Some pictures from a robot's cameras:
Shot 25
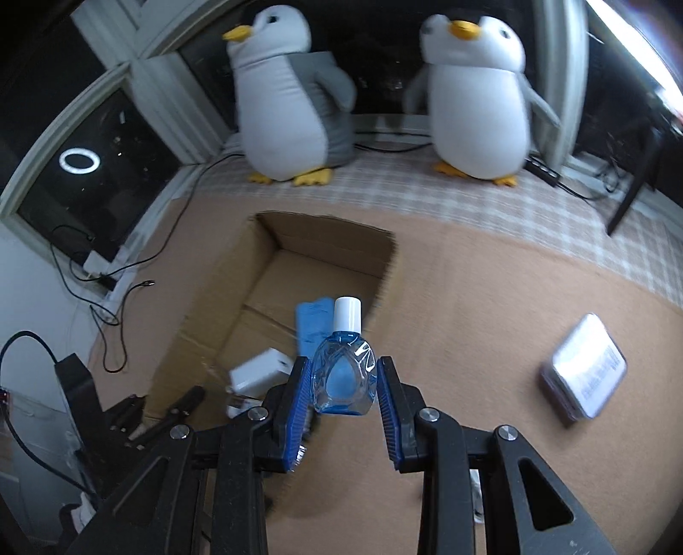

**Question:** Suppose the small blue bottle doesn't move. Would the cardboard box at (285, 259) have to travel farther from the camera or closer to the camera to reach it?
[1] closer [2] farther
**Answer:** 1

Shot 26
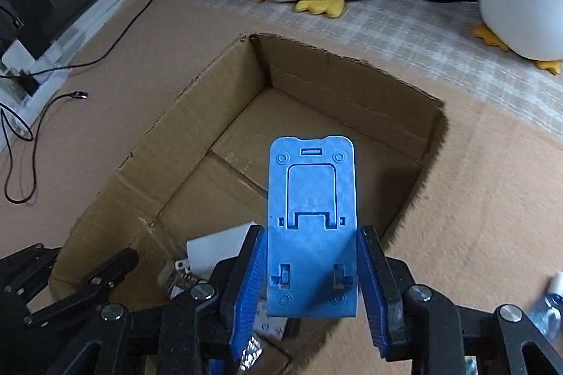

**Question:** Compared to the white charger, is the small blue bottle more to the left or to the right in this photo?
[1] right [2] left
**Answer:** 1

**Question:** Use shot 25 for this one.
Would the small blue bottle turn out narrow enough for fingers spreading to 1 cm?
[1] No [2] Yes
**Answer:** 1

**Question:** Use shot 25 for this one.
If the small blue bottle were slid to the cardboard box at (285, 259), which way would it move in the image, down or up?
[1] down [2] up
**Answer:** 2

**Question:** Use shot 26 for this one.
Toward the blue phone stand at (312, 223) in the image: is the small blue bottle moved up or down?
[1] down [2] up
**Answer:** 2

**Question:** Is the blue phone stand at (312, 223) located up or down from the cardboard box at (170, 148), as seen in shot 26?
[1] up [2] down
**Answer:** 2

